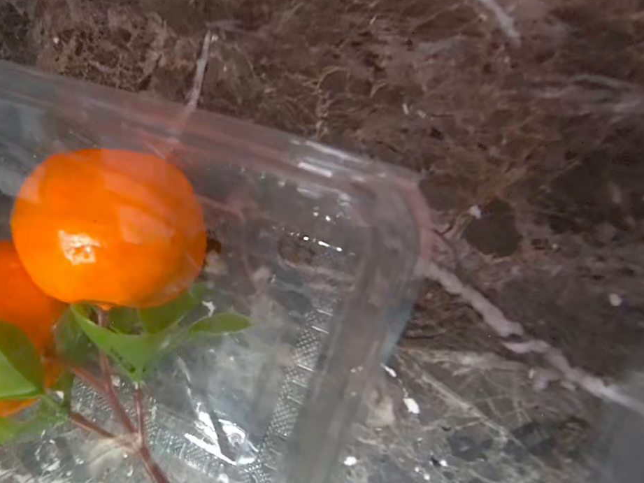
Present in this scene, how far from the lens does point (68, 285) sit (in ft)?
0.42

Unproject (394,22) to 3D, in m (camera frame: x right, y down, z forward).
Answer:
(0.022, -0.071, 0.183)

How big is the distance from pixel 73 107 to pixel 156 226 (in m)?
0.10

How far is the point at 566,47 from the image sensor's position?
0.581ft

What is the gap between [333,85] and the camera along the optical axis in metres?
0.18

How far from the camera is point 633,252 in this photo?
172 mm

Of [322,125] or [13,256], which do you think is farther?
[322,125]

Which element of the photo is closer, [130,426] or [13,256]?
[13,256]

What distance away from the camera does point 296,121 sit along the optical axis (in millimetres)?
184

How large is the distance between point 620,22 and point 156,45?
15.7 cm

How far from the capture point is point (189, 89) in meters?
0.19

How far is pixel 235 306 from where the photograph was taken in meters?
0.18

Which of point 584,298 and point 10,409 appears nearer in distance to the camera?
point 10,409

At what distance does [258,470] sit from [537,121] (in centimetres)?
14.8

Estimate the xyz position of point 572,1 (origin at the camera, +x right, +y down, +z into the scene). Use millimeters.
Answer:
(74, -69, 178)

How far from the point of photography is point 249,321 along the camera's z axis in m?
0.18

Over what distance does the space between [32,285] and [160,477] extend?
0.310 ft

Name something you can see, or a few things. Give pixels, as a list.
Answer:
- clear container (309, 279)
